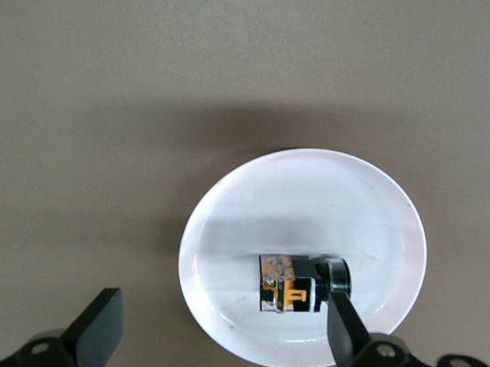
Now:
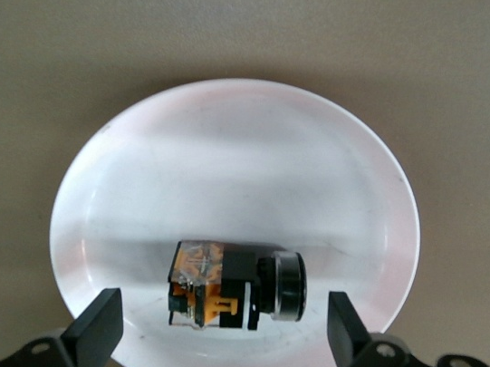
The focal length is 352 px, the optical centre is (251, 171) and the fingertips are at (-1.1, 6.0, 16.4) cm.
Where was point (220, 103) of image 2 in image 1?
[284, 163]
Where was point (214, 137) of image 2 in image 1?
[281, 184]
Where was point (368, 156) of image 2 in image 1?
[385, 190]
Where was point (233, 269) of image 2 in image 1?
[300, 271]
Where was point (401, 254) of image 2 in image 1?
[414, 257]
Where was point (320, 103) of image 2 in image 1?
[350, 159]
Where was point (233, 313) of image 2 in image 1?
[303, 300]
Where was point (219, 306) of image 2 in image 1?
[293, 296]
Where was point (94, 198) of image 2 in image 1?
[203, 229]
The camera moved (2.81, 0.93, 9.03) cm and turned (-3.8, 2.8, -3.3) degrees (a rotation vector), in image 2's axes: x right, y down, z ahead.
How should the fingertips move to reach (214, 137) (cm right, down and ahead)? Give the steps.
In image 1: (281, 184)
Lens distortion: small
With the camera's turn undone = (281, 184) rotated by (3.8, -2.8, 3.3) degrees = (264, 162)
Disparity in x = 264 - 214 = 50 px
Pixels from centre = 264 - 251 = 13 px
Depth = (focal length * move right - pixels from centre * move ahead) / disparity = (352 * 2.81 - 13 * 9.03) / 50 = (989.12 - 117.39) / 50 = 871.73 / 50 = 17.4 cm
Right of the camera = (x - centre x) * depth / focal length = (214 - 251) * 17.4 / 352 = -1.8 cm
Down from the camera = (y - centre y) * depth / focal length = (137 - 171) * 17.4 / 352 = -1.7 cm
Offset = (right, down, depth) - fingertips = (-1.8, -1.7, 17.4) - (-1.1, 6.0, 16.4) = (-0.7, -7.7, 1.0) cm
Between the fingers? no
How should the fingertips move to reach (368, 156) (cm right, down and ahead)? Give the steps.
In image 1: (385, 190)
Lens distortion: small
With the camera's turn undone = (385, 190) rotated by (3.8, -2.8, 3.3) degrees = (365, 174)
Disparity in y = 174 - 156 = 18 px
Pixels from centre = 174 - 171 = 3 px
Depth = (focal length * move down - pixels from centre * move ahead) / disparity = (352 * 0.93 - 3 * 9.03) / 18 = (327.36 - 27.09) / 18 = 300.27 / 18 = 16.7 cm
Right of the camera = (x - centre x) * depth / focal length = (368 - 251) * 16.7 / 352 = 5.6 cm
Down from the camera = (y - centre y) * depth / focal length = (156 - 171) * 16.7 / 352 = -0.7 cm
Offset = (right, down, depth) - fingertips = (5.6, -0.7, 16.7) - (-1.1, 6.0, 16.4) = (6.7, -6.7, 0.3) cm
Between the fingers? no
